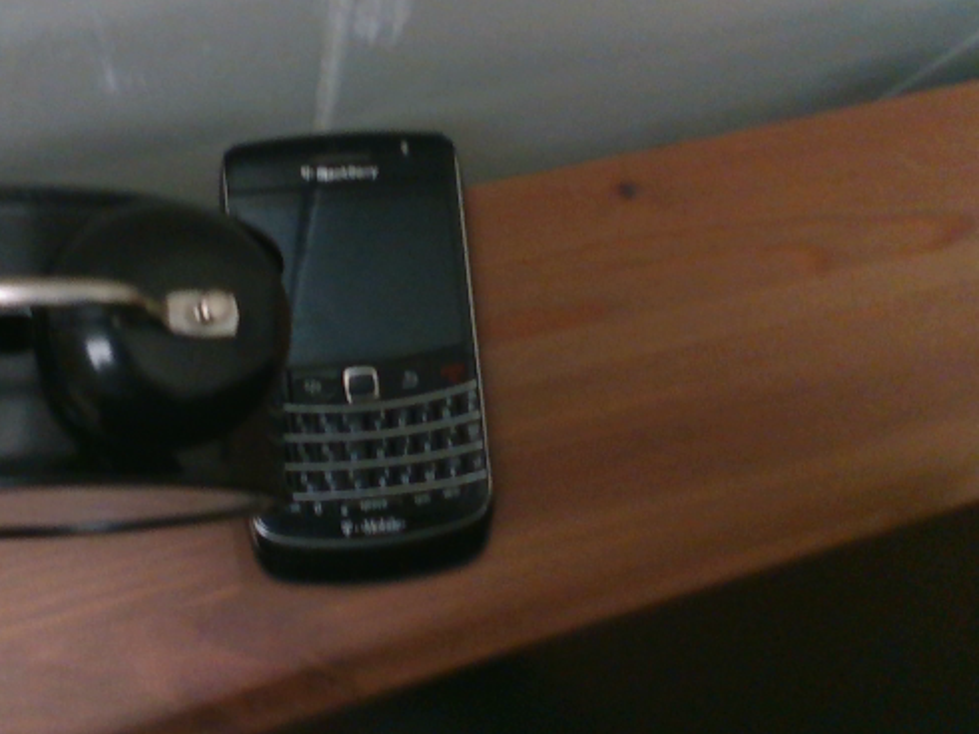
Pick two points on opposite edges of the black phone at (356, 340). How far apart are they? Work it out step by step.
True size ~ 11.1 cm
Endpoints: (338, 136), (376, 557)
Apparent size = sqrt((376 - 338)**2 + (557 - 136)**2) = 423 px
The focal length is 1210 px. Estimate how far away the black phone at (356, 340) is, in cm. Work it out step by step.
Distance = focal length * true size / apparent size = 1210 * 11.1 / 423 = 31.8 cm
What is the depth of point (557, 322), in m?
0.337
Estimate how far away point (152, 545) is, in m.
0.318
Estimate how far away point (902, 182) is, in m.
0.352
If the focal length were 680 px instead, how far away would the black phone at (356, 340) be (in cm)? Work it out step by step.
Distance = focal length * true size / apparent size = 680 * 11.1 / 423 = 17.8 cm
